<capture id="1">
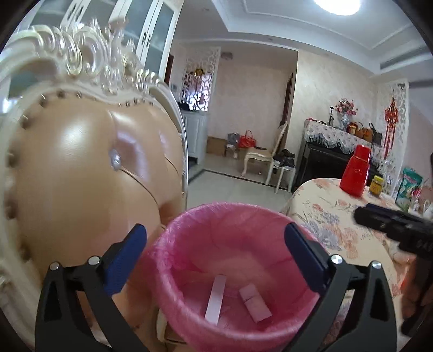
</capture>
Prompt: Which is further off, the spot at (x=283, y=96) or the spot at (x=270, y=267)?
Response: the spot at (x=283, y=96)

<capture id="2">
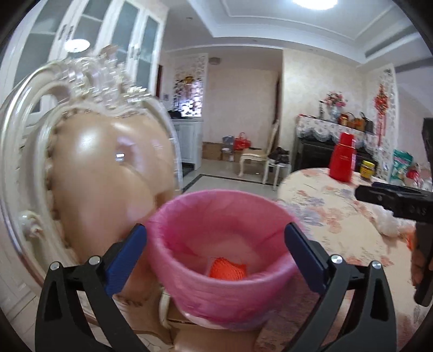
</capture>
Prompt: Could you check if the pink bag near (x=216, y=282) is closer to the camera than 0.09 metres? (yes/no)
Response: no

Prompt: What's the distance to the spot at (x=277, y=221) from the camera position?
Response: 0.3 metres

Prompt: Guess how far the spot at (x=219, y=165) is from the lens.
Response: 3.8 metres

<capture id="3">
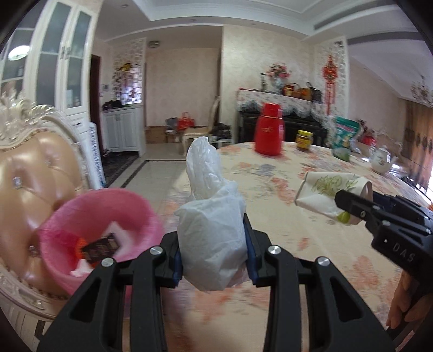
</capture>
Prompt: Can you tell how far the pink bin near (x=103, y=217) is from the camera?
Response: 0.3 metres

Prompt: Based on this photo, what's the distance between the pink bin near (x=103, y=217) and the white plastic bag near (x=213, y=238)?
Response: 0.4 metres

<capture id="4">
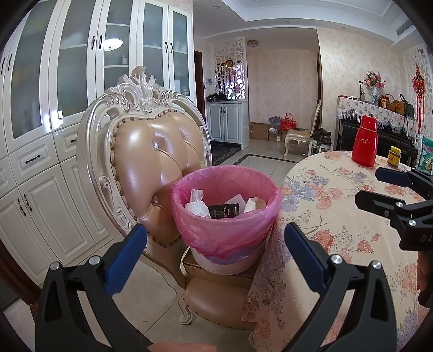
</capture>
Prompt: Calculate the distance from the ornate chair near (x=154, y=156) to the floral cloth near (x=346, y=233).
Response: 0.5 metres

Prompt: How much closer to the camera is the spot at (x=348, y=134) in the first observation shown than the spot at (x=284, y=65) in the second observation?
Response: 0.3 metres

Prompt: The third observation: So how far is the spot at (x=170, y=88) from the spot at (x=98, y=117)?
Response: 1.9 metres

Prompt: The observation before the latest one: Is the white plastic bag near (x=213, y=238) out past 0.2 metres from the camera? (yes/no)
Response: no

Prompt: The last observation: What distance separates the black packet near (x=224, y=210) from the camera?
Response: 0.4 metres

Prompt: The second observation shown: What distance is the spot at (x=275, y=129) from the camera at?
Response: 2.7 metres

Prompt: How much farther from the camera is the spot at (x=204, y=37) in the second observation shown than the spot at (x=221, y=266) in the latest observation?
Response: 1.7 metres

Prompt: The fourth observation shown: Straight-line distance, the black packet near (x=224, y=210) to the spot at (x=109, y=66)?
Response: 1.3 metres

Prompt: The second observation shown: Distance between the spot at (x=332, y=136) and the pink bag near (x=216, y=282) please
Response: 2.8 metres

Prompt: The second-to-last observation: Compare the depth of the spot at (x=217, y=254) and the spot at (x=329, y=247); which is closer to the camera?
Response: the spot at (x=217, y=254)

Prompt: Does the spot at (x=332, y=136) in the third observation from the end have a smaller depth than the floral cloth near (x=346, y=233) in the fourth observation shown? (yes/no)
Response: no

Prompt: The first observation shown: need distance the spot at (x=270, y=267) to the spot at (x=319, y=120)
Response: 2.8 metres

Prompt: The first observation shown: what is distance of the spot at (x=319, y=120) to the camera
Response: 2.3 metres

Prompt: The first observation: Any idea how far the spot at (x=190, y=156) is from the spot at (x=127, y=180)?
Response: 3.1 metres

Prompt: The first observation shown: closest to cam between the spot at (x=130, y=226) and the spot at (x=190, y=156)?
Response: the spot at (x=130, y=226)

